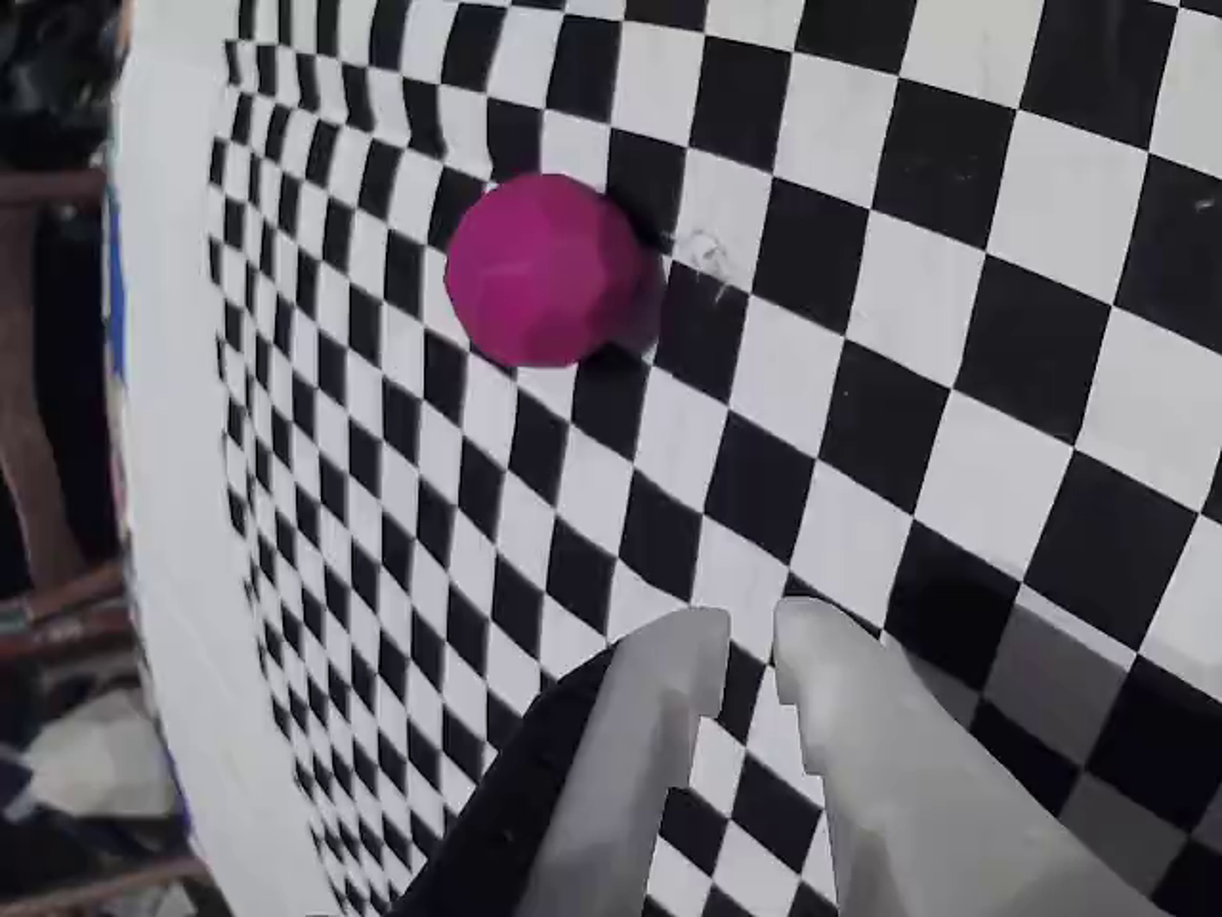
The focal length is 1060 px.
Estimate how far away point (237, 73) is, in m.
0.331
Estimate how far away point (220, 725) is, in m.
0.517
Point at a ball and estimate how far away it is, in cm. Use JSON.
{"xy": [550, 268], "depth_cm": 16.5}
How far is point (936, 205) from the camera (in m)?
0.139
